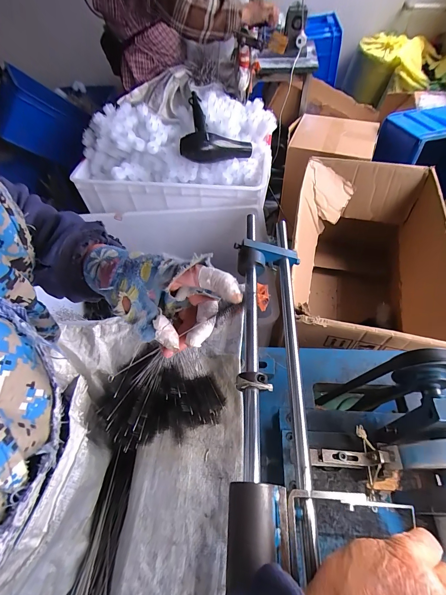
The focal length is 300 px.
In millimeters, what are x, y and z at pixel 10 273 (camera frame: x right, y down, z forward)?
(-178, -20, 248)

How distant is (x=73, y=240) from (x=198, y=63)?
1.270 meters

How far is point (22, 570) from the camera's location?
273 millimetres

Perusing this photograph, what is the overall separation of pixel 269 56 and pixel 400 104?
704 mm

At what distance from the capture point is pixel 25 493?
19.3 centimetres

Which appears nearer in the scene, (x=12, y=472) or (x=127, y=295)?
(x=12, y=472)

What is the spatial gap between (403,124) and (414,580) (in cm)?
129.4

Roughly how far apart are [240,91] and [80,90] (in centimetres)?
162.4

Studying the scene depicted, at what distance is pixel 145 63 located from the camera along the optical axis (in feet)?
3.875

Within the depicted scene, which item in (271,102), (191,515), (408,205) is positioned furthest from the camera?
(271,102)

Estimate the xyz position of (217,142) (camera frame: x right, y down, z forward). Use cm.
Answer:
(-1.8, -45.4, 87.0)

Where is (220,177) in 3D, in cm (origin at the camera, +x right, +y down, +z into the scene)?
(-0.8, -37.8, 93.6)

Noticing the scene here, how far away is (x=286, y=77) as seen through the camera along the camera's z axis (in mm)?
1207

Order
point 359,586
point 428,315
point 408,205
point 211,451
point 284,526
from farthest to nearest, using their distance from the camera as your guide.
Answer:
point 408,205, point 428,315, point 211,451, point 284,526, point 359,586

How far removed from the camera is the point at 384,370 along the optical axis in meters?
0.344

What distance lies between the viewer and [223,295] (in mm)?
223

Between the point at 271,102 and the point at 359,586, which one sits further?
the point at 271,102

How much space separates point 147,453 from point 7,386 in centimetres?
23.0

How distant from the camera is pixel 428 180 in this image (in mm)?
757

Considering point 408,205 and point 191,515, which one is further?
point 408,205

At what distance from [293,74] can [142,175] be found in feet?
2.566

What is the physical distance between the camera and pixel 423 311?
0.609 metres

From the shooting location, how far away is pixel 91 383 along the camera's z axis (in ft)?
1.373
